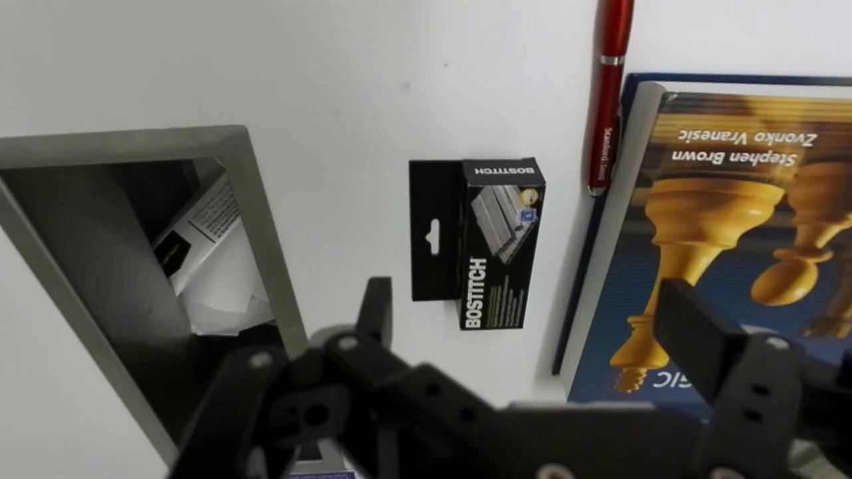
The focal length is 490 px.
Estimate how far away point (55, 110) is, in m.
0.26
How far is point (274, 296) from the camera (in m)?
0.33
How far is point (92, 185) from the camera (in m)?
0.35
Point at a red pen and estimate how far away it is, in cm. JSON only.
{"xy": [604, 152], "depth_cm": 27.3}
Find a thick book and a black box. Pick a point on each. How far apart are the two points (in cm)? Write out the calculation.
Thick book: pixel (726, 217), depth ≈ 25.9 cm
Black box: pixel (477, 275), depth ≈ 29.8 cm
Difference across the image ≈ 13.2 cm
Depth difference = 29.8 - 25.9 = 3.9 cm
Total distance = √(difference across the image² + depth difference²) = √(13.2² + 3.9²) = 13.8 cm
